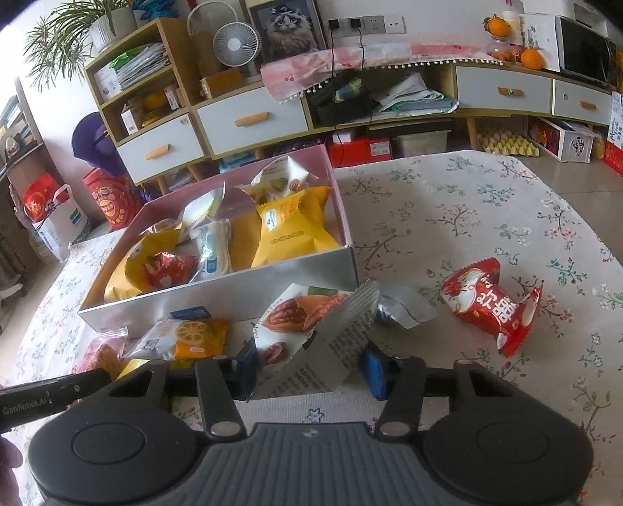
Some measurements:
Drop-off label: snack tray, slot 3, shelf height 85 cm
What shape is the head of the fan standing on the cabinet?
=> Round, like a circle
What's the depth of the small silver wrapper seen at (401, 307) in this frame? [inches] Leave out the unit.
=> 6.4
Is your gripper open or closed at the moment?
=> It is closed around a snack packet.
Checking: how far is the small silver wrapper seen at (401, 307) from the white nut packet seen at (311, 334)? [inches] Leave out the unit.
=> 2.8
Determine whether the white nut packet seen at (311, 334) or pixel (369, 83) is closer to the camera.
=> white nut packet seen at (311, 334)
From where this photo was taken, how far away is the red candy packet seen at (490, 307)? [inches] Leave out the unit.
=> 5.6
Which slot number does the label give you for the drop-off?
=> The label gives slot 3.
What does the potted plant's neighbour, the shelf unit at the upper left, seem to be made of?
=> It seems to be made of wood.
